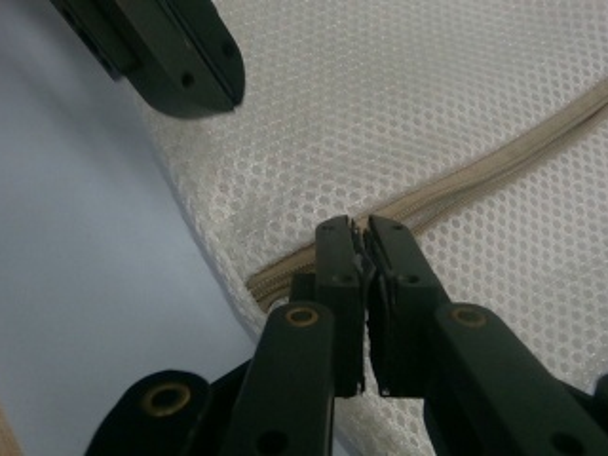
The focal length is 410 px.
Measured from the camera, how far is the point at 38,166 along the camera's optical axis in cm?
12.3

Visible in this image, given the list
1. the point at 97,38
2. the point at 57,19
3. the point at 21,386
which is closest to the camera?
the point at 97,38

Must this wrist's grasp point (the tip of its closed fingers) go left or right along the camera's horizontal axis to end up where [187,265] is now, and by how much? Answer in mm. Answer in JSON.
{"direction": "left", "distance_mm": 46}

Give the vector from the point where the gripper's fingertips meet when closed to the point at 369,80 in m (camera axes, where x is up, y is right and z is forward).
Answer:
(0.052, 0.006, 0.014)

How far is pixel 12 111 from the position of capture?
0.127m

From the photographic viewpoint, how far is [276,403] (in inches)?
1.96

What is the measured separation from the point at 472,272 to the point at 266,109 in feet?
0.229

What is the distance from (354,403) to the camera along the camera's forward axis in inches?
3.57

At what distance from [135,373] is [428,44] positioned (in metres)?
0.136

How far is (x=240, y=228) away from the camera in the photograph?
0.331 feet

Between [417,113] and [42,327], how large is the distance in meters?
0.120

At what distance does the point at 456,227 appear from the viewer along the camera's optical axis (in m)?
0.107

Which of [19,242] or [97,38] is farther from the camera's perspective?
[19,242]

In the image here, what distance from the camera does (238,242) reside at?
0.100 metres

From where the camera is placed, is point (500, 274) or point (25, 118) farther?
point (25, 118)

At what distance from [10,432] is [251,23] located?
130 mm

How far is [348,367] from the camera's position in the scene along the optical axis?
73 mm

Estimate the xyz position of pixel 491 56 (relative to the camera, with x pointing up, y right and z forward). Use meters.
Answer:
(0.060, 0.065, 0.140)

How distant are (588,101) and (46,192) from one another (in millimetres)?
172

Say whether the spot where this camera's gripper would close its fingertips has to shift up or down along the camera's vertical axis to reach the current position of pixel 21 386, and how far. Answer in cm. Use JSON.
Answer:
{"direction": "down", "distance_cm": 3.4}

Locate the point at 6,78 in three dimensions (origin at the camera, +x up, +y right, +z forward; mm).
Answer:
(45, -90, 129)

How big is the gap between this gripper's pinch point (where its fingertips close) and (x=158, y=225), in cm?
5.7

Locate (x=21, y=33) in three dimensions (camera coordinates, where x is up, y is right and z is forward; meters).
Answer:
(0.061, -0.089, 0.133)

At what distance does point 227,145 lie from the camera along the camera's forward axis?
107 millimetres

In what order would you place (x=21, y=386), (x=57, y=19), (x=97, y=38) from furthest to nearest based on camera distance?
(x=57, y=19), (x=21, y=386), (x=97, y=38)

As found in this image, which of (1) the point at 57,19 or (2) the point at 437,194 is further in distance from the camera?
(1) the point at 57,19
